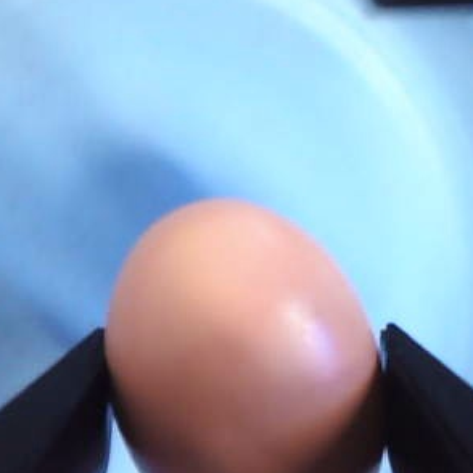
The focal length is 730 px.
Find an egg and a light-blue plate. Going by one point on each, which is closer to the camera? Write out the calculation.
Egg: at (243, 362), depth ≈ 9.5 cm
Light-blue plate: at (68, 26), depth ≈ 19.1 cm
Depths: 9.5 < 19.1
Closer to the camera: egg
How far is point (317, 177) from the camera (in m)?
0.207
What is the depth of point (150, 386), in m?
0.098
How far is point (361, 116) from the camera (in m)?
0.214
